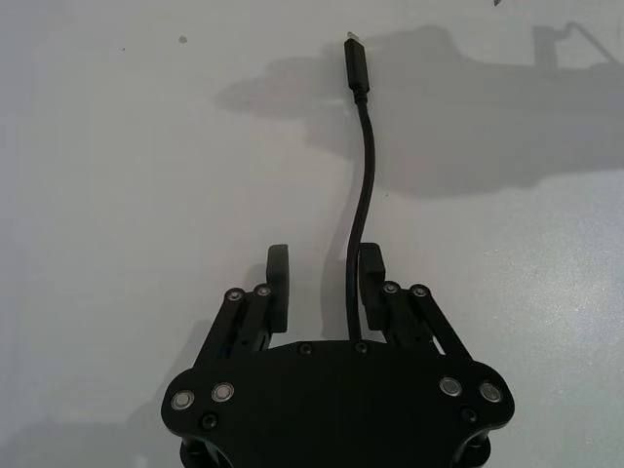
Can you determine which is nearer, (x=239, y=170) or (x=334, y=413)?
(x=334, y=413)

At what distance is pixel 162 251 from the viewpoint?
187mm

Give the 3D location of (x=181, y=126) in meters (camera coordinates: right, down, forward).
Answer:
(-0.070, -0.060, 0.208)

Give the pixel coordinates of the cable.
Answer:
[369, 165]

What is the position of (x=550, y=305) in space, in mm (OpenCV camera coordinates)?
(105, 31, 167)

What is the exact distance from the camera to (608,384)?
15.5 cm

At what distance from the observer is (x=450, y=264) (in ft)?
0.571

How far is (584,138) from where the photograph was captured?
195 millimetres

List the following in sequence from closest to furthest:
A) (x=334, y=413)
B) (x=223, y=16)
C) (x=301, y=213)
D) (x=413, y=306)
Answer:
(x=334, y=413) → (x=413, y=306) → (x=301, y=213) → (x=223, y=16)

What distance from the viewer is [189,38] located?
0.749 feet

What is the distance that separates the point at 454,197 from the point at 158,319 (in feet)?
0.500

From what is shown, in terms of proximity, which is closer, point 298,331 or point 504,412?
point 504,412

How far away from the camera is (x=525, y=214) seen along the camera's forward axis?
0.181 metres

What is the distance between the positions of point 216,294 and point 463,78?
6.90 inches

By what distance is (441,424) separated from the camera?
0.304 feet

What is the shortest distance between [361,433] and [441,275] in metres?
0.098

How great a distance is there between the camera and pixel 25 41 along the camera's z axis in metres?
0.228

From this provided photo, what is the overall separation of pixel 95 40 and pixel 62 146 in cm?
7.2
